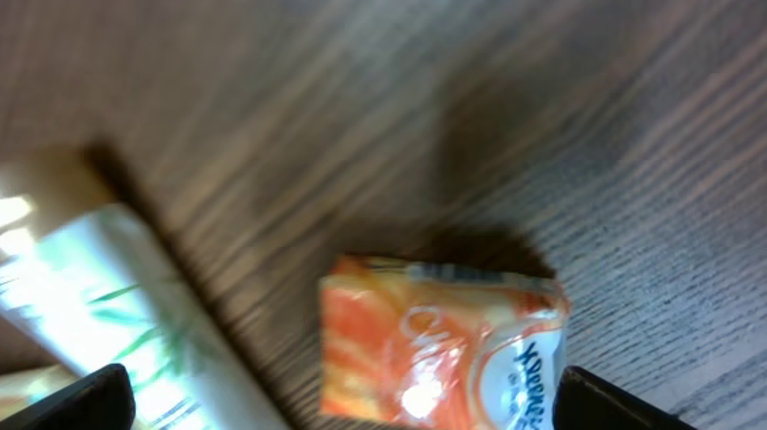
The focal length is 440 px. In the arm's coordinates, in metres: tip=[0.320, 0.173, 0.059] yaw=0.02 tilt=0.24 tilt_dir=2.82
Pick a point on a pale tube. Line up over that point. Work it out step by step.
Pale tube: at (141, 326)
Where the gripper would land: (372, 297)
Offset right in the picture: about -0.075 m
Offset up in the picture: about -0.015 m
Picture right, in the arm's axes = (cos(yaw), sin(yaw)) = (cos(0.02), sin(0.02)) = (1.000, 0.020)
Picture up, in the arm's axes = (-sin(yaw), cos(yaw)) = (-0.020, 1.000)
Move = offset right * picture right + offset up * picture up = -0.075 * (1.000, 0.020) + (-0.015) * (-0.020, 1.000) = (-0.075, -0.017) m
New position = tip + move = (0.320, 0.173) + (-0.075, -0.017) = (0.245, 0.156) m
Distance to move = sqrt((-0.075)^2 + (-0.017)^2) = 0.077 m
Lined up already (within 0.02 m)? 0.077 >= 0.02, so no
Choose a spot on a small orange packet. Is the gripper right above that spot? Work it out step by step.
Small orange packet: at (440, 353)
Where the gripper would land: (372, 297)
Offset right in the picture: about 0.022 m
Offset up in the picture: about -0.014 m
Picture right, in the arm's axes = (cos(yaw), sin(yaw)) = (cos(0.02), sin(0.02)) = (1.000, 0.020)
Picture up, in the arm's axes = (-sin(yaw), cos(yaw)) = (-0.020, 1.000)
Move = offset right * picture right + offset up * picture up = 0.022 * (1.000, 0.020) + (-0.014) * (-0.020, 1.000) = (0.022, -0.014) m
New position = tip + move = (0.320, 0.173) + (0.022, -0.014) = (0.342, 0.159) m
Distance to move = sqrt(0.022^2 + (-0.014)^2) = 0.026 m
Lined up (within 0.02 m)? 0.026 >= 0.02, so no
